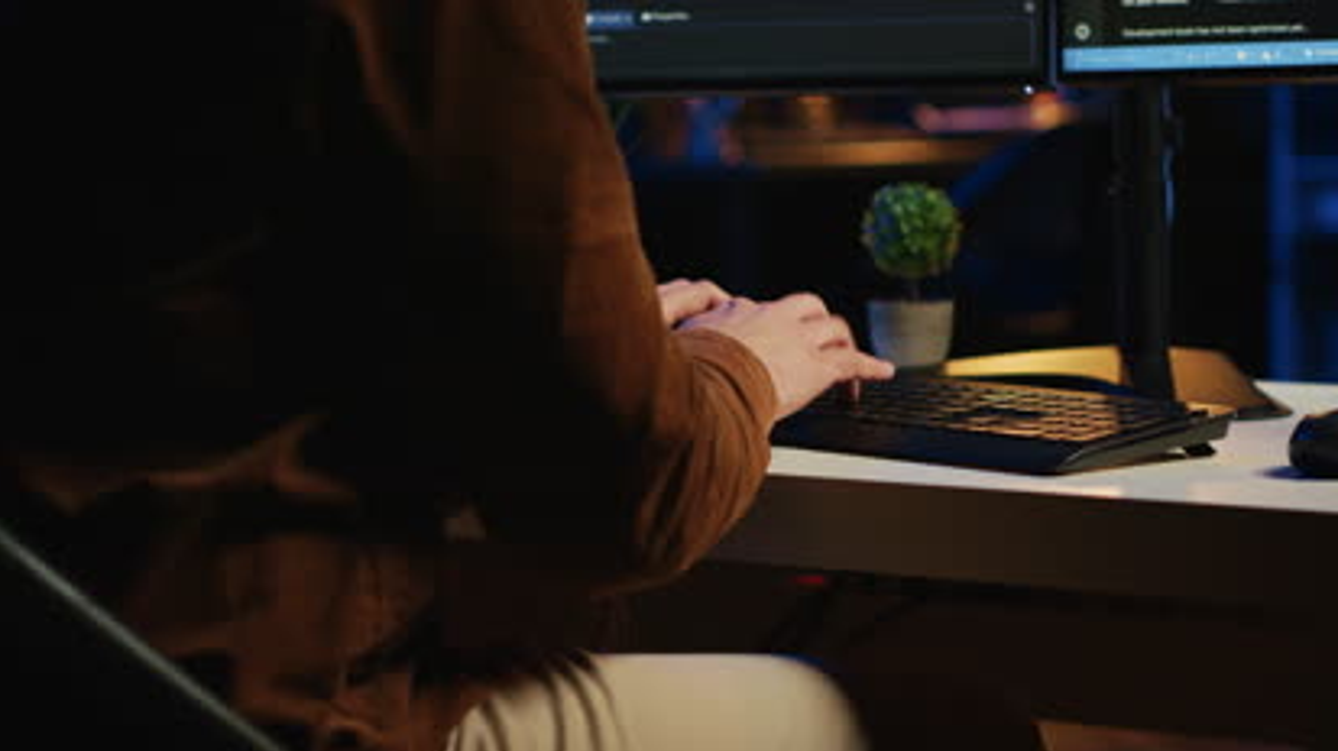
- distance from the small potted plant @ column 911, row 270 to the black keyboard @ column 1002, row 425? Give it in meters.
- That's roughly 0.5 metres.
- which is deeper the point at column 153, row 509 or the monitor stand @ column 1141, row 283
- That's the monitor stand @ column 1141, row 283.
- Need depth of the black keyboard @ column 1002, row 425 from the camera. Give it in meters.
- Close to 2.2 metres.
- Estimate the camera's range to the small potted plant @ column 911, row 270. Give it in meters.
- 2.7 metres, roughly.
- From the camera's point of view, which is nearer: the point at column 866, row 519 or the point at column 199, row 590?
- That's the point at column 199, row 590.
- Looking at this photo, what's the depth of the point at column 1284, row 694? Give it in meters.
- About 2.9 metres from the camera.
